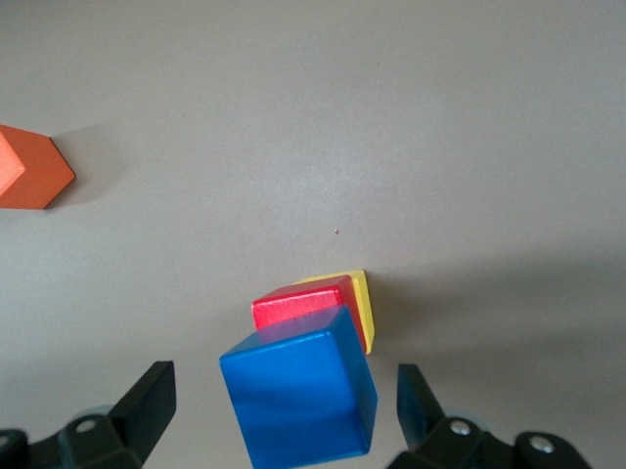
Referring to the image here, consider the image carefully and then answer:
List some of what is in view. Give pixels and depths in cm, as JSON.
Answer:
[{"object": "blue block", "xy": [298, 400], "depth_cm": 14.5}]

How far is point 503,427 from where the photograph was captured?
0.269m

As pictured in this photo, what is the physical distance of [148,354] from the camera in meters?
0.332

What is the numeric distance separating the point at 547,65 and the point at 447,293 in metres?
0.172

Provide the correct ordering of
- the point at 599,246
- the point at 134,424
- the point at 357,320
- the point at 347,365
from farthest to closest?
the point at 599,246, the point at 357,320, the point at 347,365, the point at 134,424

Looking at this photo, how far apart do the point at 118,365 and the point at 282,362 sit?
26.3cm

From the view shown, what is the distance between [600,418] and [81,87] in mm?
490

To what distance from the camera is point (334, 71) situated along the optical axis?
0.290 m

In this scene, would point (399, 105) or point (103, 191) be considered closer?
point (399, 105)

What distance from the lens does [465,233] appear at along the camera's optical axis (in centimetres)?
27.2

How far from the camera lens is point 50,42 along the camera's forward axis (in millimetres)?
348

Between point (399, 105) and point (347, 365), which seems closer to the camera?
point (347, 365)

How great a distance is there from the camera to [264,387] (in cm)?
14.8

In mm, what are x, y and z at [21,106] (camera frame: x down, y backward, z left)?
(-124, -357, 280)

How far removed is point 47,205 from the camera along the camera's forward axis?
0.353 meters

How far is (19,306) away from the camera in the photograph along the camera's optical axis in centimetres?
36.4

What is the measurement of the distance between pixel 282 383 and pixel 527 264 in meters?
0.202

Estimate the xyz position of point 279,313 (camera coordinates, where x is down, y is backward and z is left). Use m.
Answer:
(0.041, -0.199, 0.019)
